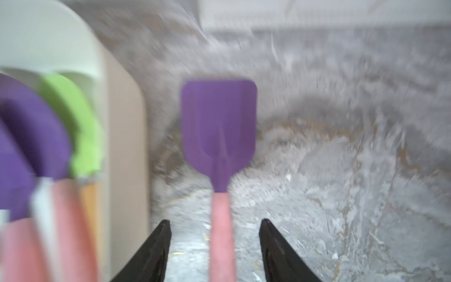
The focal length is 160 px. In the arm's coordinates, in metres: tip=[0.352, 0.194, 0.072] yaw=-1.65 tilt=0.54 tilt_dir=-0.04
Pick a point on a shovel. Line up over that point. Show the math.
Shovel: pixel (218, 103)
Where the gripper would land: (221, 199)
Gap right in the picture ≈ -0.004 m
Gap up in the picture ≈ 0.090 m
Picture right, in the arm's axes = (cos(yaw), sin(yaw)) = (cos(-1.65), sin(-1.65)) = (-0.079, -0.997)
Picture up, in the arm's axes = (-sin(yaw), cos(yaw)) = (0.997, -0.079)
Move = gap right × picture right + gap up × picture up = -0.004 × (-0.079, -0.997) + 0.090 × (0.997, -0.079) = (0.090, -0.003) m
Target = tip + move = (0.352, 0.194) + (0.090, -0.003) = (0.442, 0.191) m
Distance to move = √(0.090² + (-0.003)²) = 0.090 m
Lined up before moving (within 0.02 m)? 0.090 ≥ 0.02, so no
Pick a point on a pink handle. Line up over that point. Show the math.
Pink handle: pixel (223, 268)
Where the gripper would land: (221, 199)
Gap right in the picture ≈ 0.001 m
Gap up in the picture ≈ -0.054 m
Picture right, in the arm's axes = (cos(yaw), sin(yaw)) = (cos(-1.65), sin(-1.65)) = (-0.079, -0.997)
Picture up, in the arm's axes = (-sin(yaw), cos(yaw)) = (0.997, -0.079)
Move = gap right × picture right + gap up × picture up = 0.001 × (-0.079, -0.997) + (-0.054) × (0.997, -0.079) = (-0.054, 0.003) m
Target = tip + move = (0.352, 0.194) + (-0.054, 0.003) = (0.298, 0.197) m
Distance to move = √((-0.054)² + 0.003²) = 0.054 m
Lined up before moving (within 0.02 m)? 0.054 ≥ 0.02, so no
